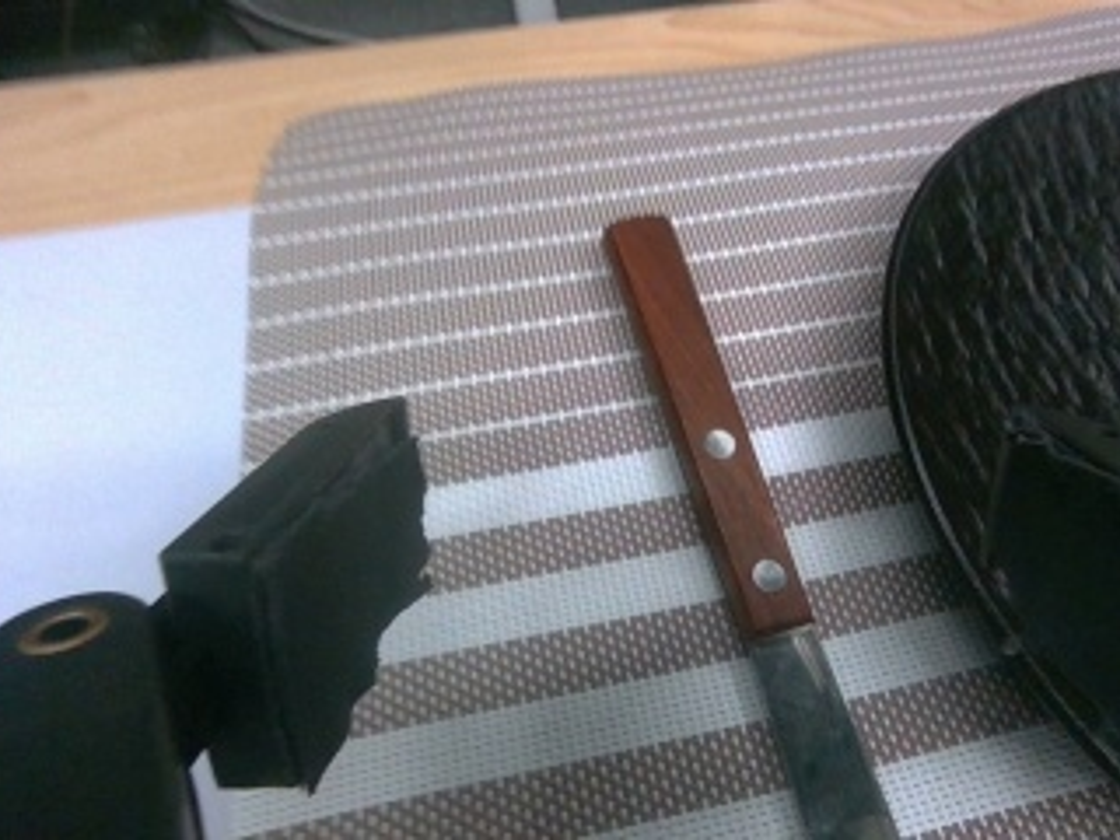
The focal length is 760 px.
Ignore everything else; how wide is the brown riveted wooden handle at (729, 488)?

1.3 cm

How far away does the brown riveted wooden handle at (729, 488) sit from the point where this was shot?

14.4 cm

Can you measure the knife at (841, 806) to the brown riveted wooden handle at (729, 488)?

5.6 cm

